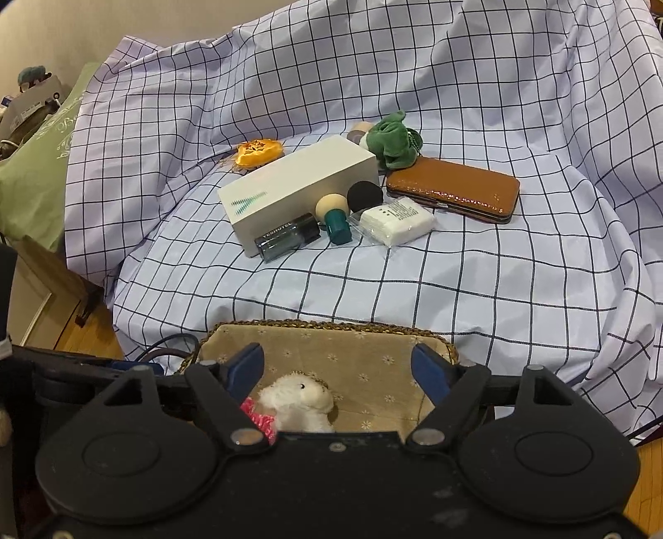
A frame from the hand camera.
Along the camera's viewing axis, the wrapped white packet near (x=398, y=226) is 10.9 inches out.
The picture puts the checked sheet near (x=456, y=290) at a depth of 9.9 inches.
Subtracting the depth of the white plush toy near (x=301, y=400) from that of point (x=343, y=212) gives 3.8 inches.
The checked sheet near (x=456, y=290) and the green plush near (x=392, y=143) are 7.8 inches apart.
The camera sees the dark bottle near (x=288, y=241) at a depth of 12.6 inches.
